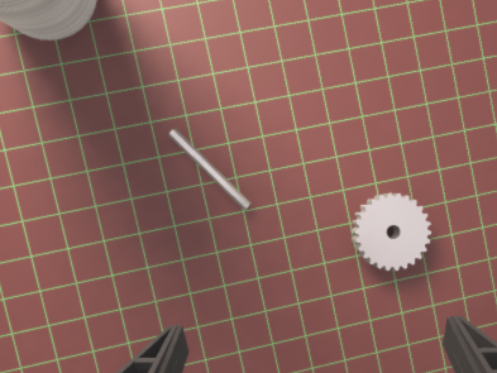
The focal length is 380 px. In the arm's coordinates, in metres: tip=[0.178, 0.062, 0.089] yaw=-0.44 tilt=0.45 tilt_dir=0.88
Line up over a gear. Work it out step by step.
Gear: pixel (402, 235)
Where the gripper would land: (299, 301)
Gap right in the image ≈ 0.057 m
Gap up in the image ≈ 0.036 m
Image right, in the arm's axes = (cos(yaw), sin(yaw)) = (cos(-0.44), sin(-0.44)) = (0.905, -0.426)
Image up, in the arm's axes = (-sin(yaw), cos(yaw)) = (0.426, 0.905)
Move = gap right × image right + gap up × image up = 0.057 × (0.905, -0.426) + 0.036 × (0.426, 0.905) = (0.067, 0.008) m
Goal = tip + move = (0.178, 0.062) + (0.067, 0.008) = (0.245, 0.070) m
Length of the move = √(0.067² + 0.008²) = 0.067 m
Already lined up (within 0.02 m)? 0.067 ≥ 0.02, so no
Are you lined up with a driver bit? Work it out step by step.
Driver bit: pixel (209, 168)
Where the gripper would land: (299, 301)
Gap right in the image ≈ -0.046 m
Gap up in the image ≈ 0.077 m
Image right, in the arm's axes = (cos(yaw), sin(yaw)) = (cos(-0.44), sin(-0.44)) = (0.905, -0.426)
Image up, in the arm's axes = (-sin(yaw), cos(yaw)) = (0.426, 0.905)
Move = gap right × image right + gap up × image up = -0.046 × (0.905, -0.426) + 0.077 × (0.426, 0.905) = (-0.009, 0.089) m
Goal = tip + move = (0.178, 0.062) + (-0.009, 0.089) = (0.169, 0.151) m
Length of the move = √((-0.009)² + 0.089²) = 0.089 m
Lined up (within 0.02 m)? 0.089 ≥ 0.02, so no
